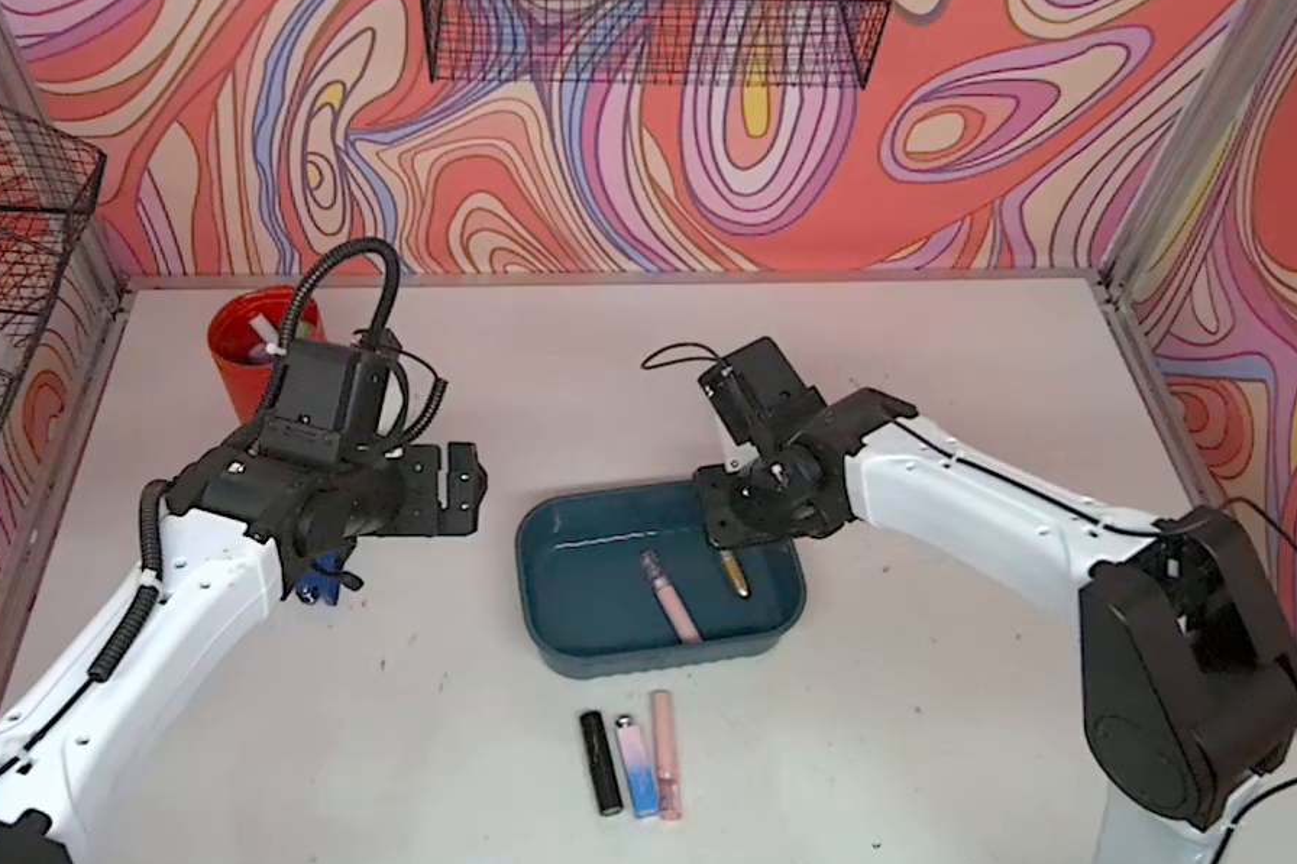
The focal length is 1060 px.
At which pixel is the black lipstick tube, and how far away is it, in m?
(604, 774), 0.858 m
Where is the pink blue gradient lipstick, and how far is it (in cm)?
(641, 774), 85.7 cm
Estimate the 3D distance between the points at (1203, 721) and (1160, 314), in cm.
85.3
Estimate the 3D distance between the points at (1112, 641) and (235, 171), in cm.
96.5
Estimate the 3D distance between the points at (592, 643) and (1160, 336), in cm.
76.3
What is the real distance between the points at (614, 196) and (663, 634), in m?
0.496
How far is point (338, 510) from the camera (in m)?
0.616
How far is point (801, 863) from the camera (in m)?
0.830
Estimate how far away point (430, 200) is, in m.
1.184
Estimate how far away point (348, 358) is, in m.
0.631
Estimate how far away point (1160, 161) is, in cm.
114.5
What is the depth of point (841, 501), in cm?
67.0
